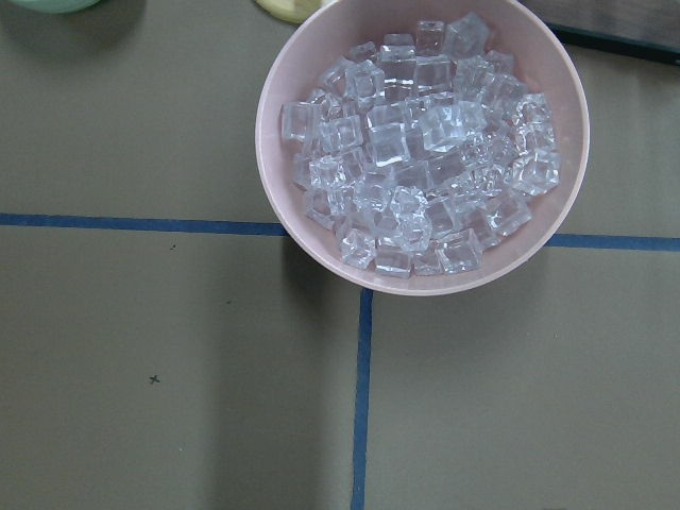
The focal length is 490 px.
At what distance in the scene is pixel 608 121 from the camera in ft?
1.283

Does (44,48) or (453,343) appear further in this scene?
(44,48)

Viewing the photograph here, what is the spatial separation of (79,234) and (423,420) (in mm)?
318

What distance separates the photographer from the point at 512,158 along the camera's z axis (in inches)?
13.03

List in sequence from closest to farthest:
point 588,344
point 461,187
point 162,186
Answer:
1. point 461,187
2. point 588,344
3. point 162,186

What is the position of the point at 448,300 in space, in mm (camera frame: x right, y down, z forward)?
(85, 37, 386)

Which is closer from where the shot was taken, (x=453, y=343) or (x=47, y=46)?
(x=453, y=343)

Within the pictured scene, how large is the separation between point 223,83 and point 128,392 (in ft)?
0.872

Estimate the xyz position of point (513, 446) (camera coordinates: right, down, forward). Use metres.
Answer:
(0.131, 0.147, 0.373)

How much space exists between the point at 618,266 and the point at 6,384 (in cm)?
50.0

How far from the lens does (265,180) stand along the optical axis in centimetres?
30.5

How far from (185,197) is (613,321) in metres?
0.354

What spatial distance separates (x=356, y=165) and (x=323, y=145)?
2.8 cm

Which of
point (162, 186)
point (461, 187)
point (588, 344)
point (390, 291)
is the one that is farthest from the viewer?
point (162, 186)

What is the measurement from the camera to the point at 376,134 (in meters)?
0.330

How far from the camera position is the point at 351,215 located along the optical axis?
33.8cm

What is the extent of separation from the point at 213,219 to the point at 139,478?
0.214 meters

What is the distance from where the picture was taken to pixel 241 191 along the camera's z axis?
40.4cm

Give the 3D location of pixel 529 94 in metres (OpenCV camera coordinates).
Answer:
(0.126, -0.106, 0.328)

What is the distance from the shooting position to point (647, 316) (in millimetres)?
376

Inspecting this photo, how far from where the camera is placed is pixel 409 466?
0.376 meters

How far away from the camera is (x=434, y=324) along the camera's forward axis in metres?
0.385

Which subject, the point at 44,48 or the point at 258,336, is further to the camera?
the point at 44,48
